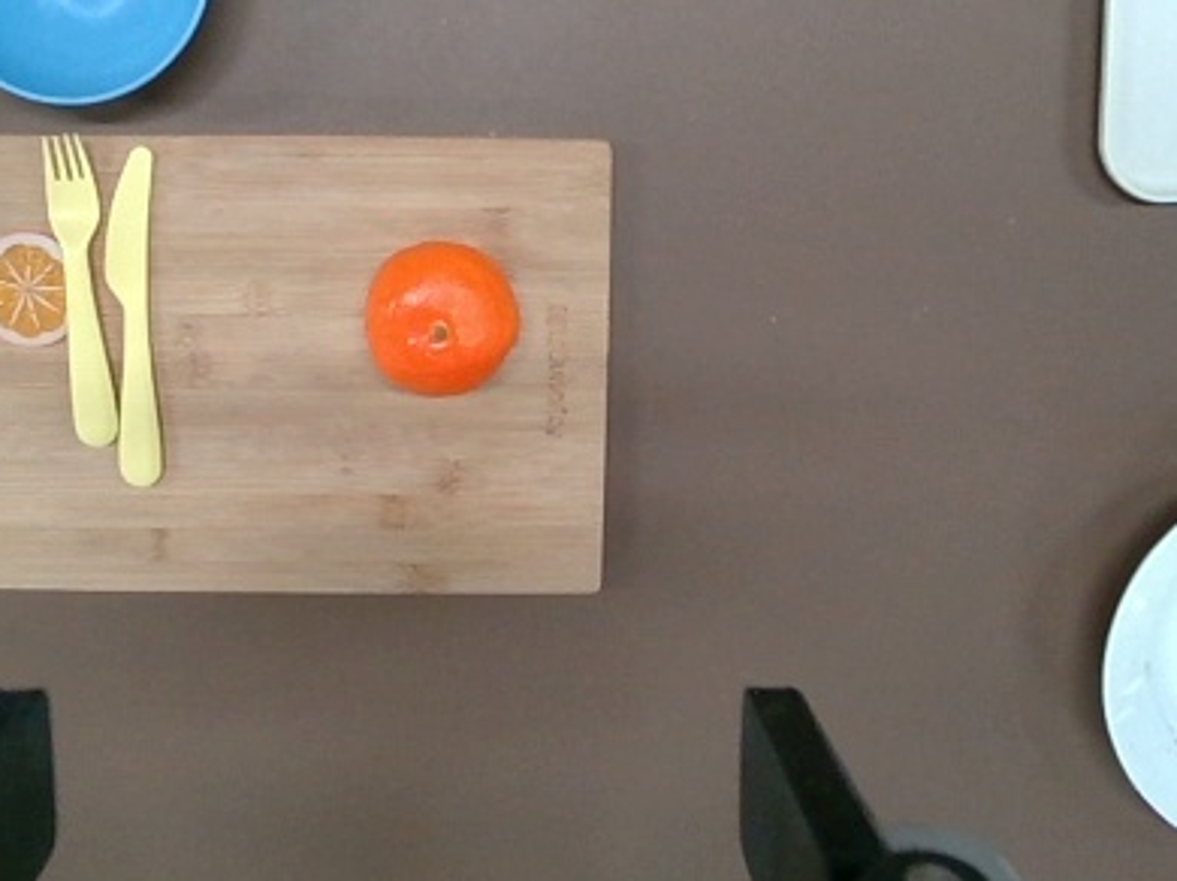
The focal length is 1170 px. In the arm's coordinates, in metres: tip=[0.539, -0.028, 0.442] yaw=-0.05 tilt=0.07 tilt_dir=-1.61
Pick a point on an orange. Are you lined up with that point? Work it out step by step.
Orange: at (442, 306)
Where the gripper would land: (451, 277)
Gap right in the image ~ -0.005 m
Gap up in the image ~ -0.012 m
Image right, in the arm's axes = (cos(yaw), sin(yaw)) = (cos(-0.05), sin(-0.05)) = (0.999, -0.050)
Image up, in the arm's axes = (-sin(yaw), cos(yaw)) = (0.050, 0.999)
Move = gap right * image right + gap up * image up = -0.005 * (0.999, -0.050) + (-0.012) * (0.050, 0.999) = (-0.006, -0.012) m
Target = tip + move = (0.539, -0.028) + (-0.006, -0.012) = (0.533, -0.040) m
Length of the move = sqrt((-0.006)**2 + (-0.012)**2) = 0.013 m
Lined up (within 0.02 m)? 0.013 < 0.02, so yes
